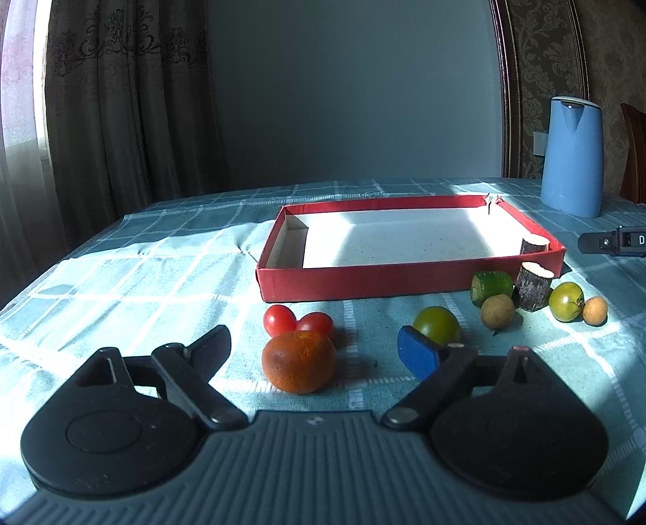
### Is the camera more than 0.3 m away from the spot at (180, 226)?
Yes.

### Is the camera more than 0.7 m away from the spot at (221, 71)?
Yes.

### Is the camera more than 1.9 m away from the spot at (349, 165)?
No.

### Is the camera more than 0.51 m away from the spot at (540, 290)?
No.

### Is the camera more than 0.58 m away from the spot at (92, 307)?
No.

### Is the camera more than 2 m away from the spot at (500, 158)?
No.

### How far does the spot at (105, 42) sit from the spot at (349, 165) (m)?
1.070 m.

### Estimate how far the spot at (540, 290) lies from the spot at (500, 158) in the physical scene. Use m.
0.999 m.

